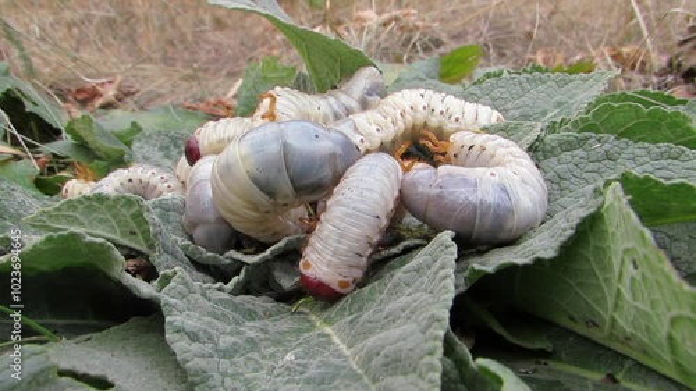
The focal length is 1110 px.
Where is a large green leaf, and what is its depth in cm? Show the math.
Pixel: (318, 331)
Edge pixels: (173, 345), (446, 320)
Span in pixels = √((446 − 173)² + (345 − 320)²) = 274 px
True span ≈ 5.6 cm
Depth = focal length × true span / span in pixels = 1110 × 5.6 / 274 = 22.7 cm
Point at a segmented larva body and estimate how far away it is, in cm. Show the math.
Pixel: (291, 110)
Edge pixels: (187, 144), (383, 82)
Span in pixels = √((383 − 187)² + (144 − 82)²) = 206 px
True span ≈ 5.6 cm
Depth = focal length × true span / span in pixels = 1110 × 5.6 / 206 = 30.2 cm
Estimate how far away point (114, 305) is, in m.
0.27
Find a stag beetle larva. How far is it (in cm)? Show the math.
Pixel: (479, 189)
Edge pixels: (401, 187), (547, 194)
Span in pixels = √((547 − 401)² + (194 − 187)²) = 146 px
True span ≈ 3.4 cm
Depth = focal length × true span / span in pixels = 1110 × 3.4 / 146 = 25.8 cm
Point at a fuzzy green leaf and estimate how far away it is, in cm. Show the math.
Pixel: (539, 95)
Edge pixels: (464, 98), (606, 88)
Span in pixels = √((606 − 464)² + (98 − 88)²) = 142 px
True span ≈ 4.1 cm
Depth = focal length × true span / span in pixels = 1110 × 4.1 / 142 = 32.0 cm
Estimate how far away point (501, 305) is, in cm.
25.6
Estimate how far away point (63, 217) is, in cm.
25.9
